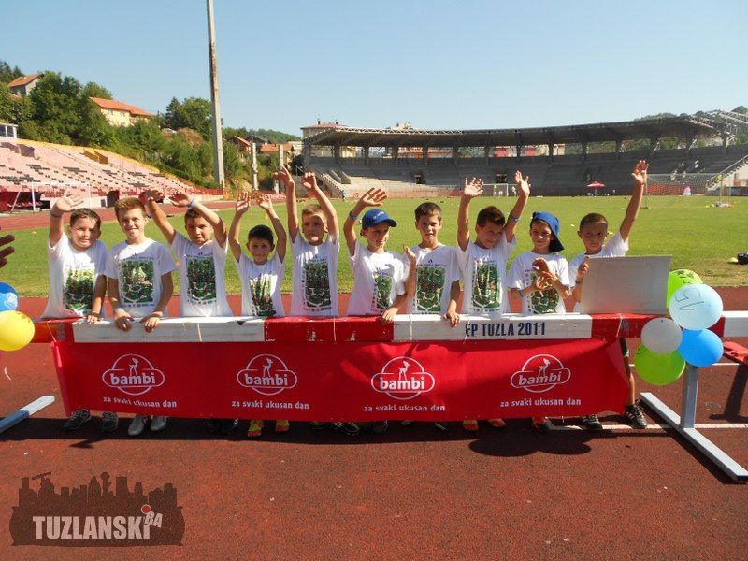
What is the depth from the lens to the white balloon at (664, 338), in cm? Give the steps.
Edge pixels: (640, 335), (682, 335)
Physical size across the view ≈ 31.8 cm
Size in pixels = 682 − 640 = 42 px
Focal length ≈ 460 px
Distance from the camera = focal length × physical size ÷ size in pixels = 460 × 31.8 ÷ 42 = 348.3 cm
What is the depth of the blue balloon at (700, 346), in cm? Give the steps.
Edge pixels: (678, 348), (723, 348)
Physical size across the view ≈ 35.1 cm
Size in pixels = 723 − 678 = 45 px
Distance from the camera = focal length × physical size ÷ size in pixels = 460 × 35.1 ÷ 45 = 358.8 cm
